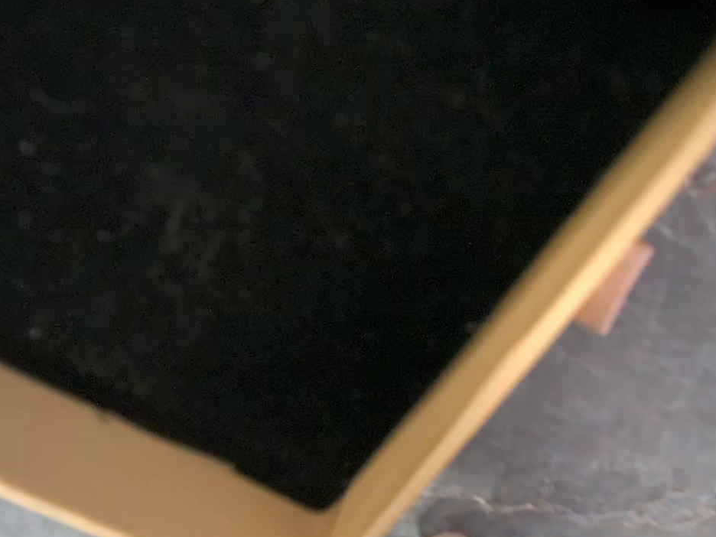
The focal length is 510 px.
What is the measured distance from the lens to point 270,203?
72 millimetres

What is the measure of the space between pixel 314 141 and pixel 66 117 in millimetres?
31

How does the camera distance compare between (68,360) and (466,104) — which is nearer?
(466,104)

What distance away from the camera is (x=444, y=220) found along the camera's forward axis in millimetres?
70

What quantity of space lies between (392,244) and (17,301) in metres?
0.06

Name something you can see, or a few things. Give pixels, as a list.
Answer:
- pulled-out tray [79,439]

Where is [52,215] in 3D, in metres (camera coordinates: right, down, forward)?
(-0.041, -0.006, 0.076)

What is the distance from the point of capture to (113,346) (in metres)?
0.09

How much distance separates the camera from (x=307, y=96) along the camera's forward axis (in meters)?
0.07

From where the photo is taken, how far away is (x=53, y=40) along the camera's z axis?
0.217ft

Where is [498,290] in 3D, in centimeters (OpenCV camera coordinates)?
(2.1, 0.3, 7.3)

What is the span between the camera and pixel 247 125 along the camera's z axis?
6.8 centimetres

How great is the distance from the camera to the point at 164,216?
0.07 metres

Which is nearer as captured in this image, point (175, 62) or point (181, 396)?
point (175, 62)

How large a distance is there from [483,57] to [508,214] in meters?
0.02

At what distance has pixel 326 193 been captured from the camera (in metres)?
0.07

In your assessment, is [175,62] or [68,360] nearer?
[175,62]
